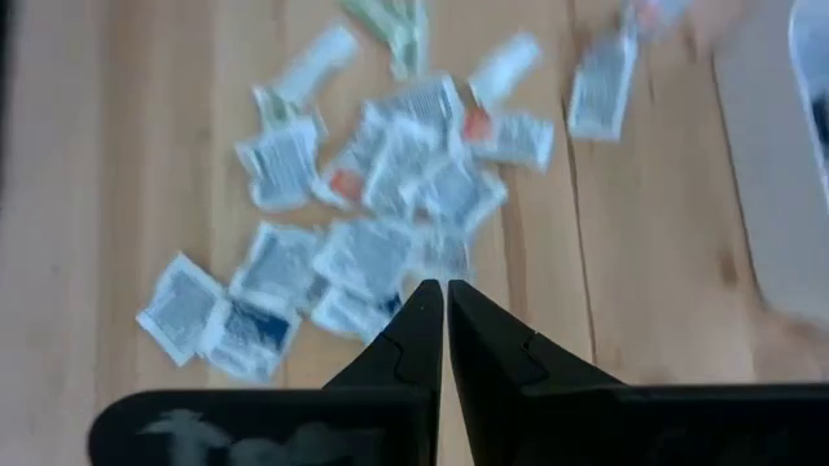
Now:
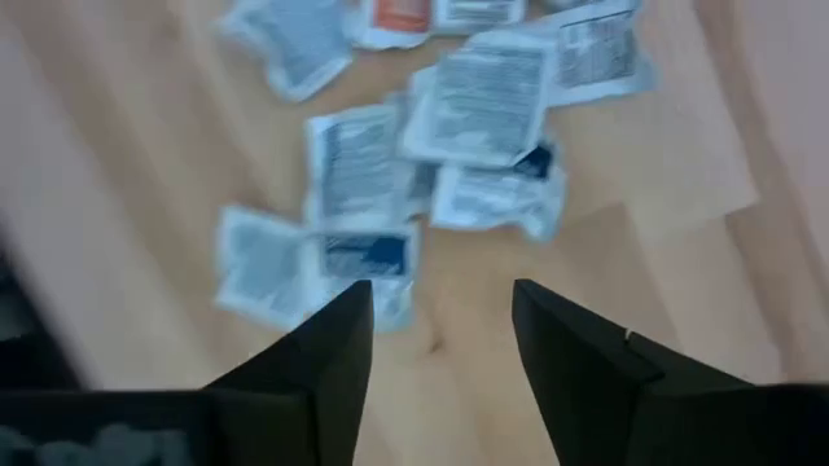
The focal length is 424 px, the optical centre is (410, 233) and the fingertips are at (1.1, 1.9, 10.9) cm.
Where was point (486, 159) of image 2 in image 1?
[360, 290]
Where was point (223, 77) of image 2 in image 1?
[222, 174]
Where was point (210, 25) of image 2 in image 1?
[231, 143]
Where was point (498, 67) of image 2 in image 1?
[384, 240]
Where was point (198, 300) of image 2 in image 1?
[121, 314]
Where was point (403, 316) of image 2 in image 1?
[268, 379]
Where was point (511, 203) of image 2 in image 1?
[366, 327]
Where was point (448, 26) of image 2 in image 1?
[369, 207]
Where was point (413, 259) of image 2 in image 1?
[289, 340]
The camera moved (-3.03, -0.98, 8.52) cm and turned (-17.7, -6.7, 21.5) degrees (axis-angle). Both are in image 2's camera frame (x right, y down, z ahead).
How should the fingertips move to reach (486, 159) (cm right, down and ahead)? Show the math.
Match in image 1: (360, 290)
Lens distortion: small
Corrected for the turn = (360, 290) rotated by (17.7, 6.7, -21.5) degrees = (409, 166)
Shift in x = 409 − 486 = -77 px
Pixels from centre = 409 − 410 = -1 px
Depth = (focal length × move right − pixels from centre × move ahead) / shift = (424 × (-3.03) − (-1) × 8.52) / (-77) = (-1284.72 − (-8.52)) / (-77) = -1276.2 / (-77) = 16.6 cm
Right of the camera = (x − centre x) × depth / focal length = (486 − 410) × 16.6 / 424 = 3.0 cm
Down from the camera = (y − centre y) × depth / focal length = (159 − 233) × 16.6 / 424 = -2.9 cm
Offset = (right, down, depth) − fingertips = (3.0, -2.9, 16.6) − (1.1, 1.9, 10.9) = (1.9, -4.8, 5.7) cm
Between the fingers? no
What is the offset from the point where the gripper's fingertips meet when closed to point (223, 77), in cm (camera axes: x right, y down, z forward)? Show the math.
Match in image 1: (222, 174)
Lens distortion: small, but the shift is too small to rely on once the turn is undone
Depth by eye ≈ 17.7 cm
Right of the camera = (x − centre x) × depth / focal length = (223 − 410) × 17.7 / 424 = -7.8 cm
Down from the camera = (y − centre y) × depth / focal length = (77 − 233) × 17.7 / 424 = -6.5 cm
Offset = (right, down, depth) − fingertips = (-7.8, -6.5, 17.7) − (1.1, 1.9, 10.9) = (-8.9, -8.4, 6.8) cm
Between the fingers? no
